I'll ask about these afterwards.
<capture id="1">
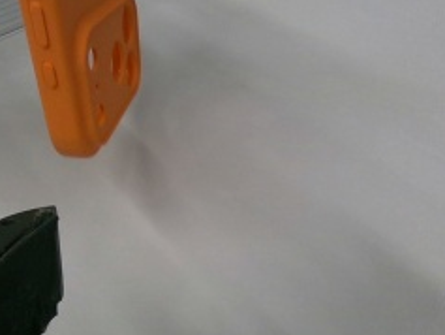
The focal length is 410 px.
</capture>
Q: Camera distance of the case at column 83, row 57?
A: Approx. 0.122 m
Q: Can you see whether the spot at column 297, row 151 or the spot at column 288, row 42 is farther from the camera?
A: The spot at column 288, row 42
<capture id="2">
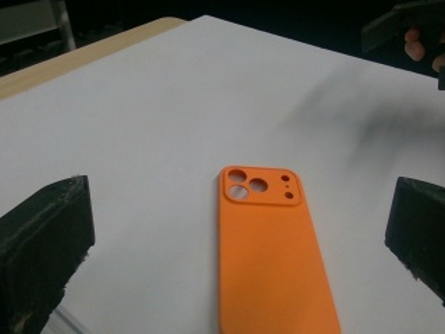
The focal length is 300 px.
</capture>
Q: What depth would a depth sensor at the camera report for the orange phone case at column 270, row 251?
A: Approx. 0.219 m
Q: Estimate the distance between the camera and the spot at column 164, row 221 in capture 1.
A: Approx. 0.176 m
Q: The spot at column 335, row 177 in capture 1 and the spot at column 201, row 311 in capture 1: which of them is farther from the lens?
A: The spot at column 335, row 177 in capture 1
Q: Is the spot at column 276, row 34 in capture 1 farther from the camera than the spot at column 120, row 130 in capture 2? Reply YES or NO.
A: NO
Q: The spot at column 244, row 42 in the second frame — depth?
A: Approx. 0.525 m
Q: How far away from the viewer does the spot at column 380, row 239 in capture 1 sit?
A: Approx. 0.164 m
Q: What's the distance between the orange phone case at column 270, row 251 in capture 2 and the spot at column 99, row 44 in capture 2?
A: Approx. 0.492 m
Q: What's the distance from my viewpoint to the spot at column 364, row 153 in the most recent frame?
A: Approx. 0.334 m
